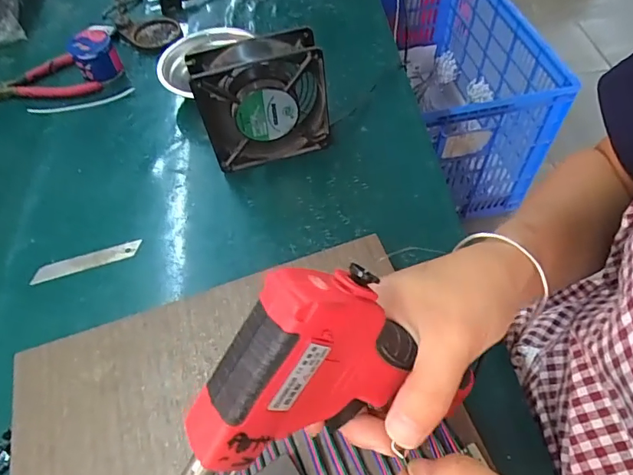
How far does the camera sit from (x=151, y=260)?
1.439ft

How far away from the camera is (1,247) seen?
466 millimetres

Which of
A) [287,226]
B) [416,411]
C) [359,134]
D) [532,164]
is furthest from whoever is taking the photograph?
[532,164]

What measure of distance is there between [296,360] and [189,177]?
1.165 feet

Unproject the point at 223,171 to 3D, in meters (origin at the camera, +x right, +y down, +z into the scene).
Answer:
(-0.097, -0.069, 0.489)

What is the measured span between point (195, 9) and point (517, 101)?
64.5 cm

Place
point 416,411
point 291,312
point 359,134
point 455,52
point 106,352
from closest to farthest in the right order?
1. point 291,312
2. point 416,411
3. point 106,352
4. point 359,134
5. point 455,52

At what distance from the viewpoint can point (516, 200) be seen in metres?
1.245

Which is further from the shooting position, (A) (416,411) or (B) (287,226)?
(B) (287,226)

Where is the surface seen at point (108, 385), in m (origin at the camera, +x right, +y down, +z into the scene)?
(-0.152, 0.109, 0.343)

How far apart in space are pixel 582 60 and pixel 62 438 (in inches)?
74.72

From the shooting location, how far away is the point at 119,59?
1.998ft

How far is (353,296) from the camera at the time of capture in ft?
0.612

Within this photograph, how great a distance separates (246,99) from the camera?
42.8 centimetres

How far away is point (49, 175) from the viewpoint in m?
0.508

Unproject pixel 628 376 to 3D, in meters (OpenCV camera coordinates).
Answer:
(0.158, 0.071, 0.238)

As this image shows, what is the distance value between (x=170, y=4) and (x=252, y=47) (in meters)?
0.336

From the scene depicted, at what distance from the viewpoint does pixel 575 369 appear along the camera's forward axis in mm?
316

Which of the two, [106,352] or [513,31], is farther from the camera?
[513,31]

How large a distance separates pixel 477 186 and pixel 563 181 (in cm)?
87.2

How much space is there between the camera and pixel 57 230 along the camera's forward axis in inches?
18.19

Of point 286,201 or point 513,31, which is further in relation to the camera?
point 513,31

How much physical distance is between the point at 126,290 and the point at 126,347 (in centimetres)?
7.6
